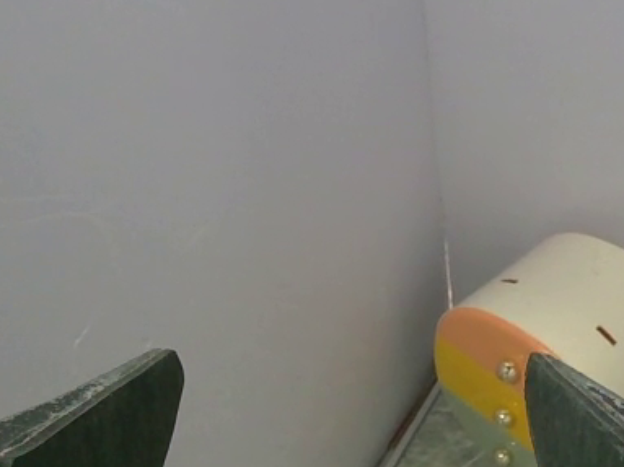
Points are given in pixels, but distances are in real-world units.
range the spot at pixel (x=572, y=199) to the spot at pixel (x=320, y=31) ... 0.346 m
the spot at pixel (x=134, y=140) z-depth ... 0.392 m
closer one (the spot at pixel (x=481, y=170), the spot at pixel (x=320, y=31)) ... The spot at pixel (x=320, y=31)
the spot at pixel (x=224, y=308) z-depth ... 0.486 m
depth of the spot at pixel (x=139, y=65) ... 0.386 m
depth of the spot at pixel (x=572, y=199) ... 0.683 m
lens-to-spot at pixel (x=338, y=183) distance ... 0.582 m
